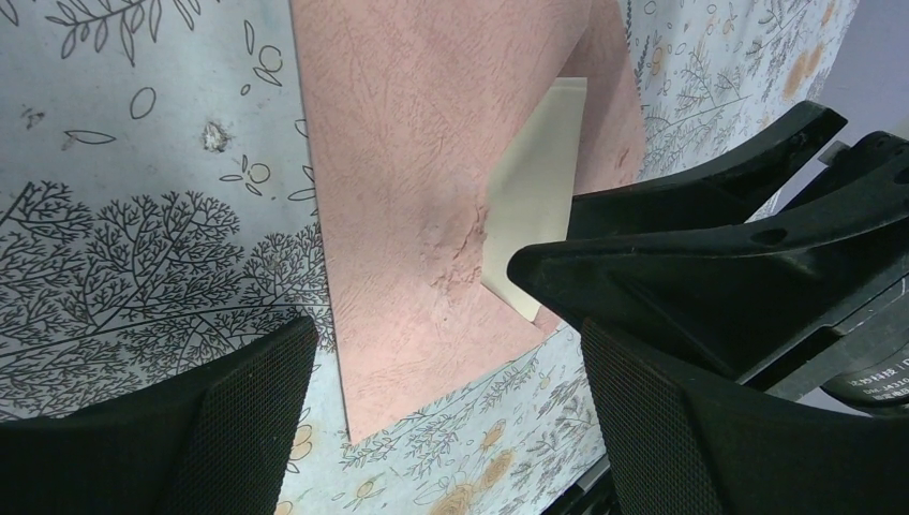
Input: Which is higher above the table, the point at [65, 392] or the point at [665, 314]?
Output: The point at [665, 314]
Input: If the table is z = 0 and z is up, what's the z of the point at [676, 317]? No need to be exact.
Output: 3 in
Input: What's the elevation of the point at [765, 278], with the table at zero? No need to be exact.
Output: 4 in
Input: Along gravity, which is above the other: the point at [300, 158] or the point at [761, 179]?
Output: The point at [761, 179]
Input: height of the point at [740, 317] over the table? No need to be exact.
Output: 4 in
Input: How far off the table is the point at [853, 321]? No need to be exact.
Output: 5 in
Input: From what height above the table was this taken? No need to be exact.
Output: 5 in
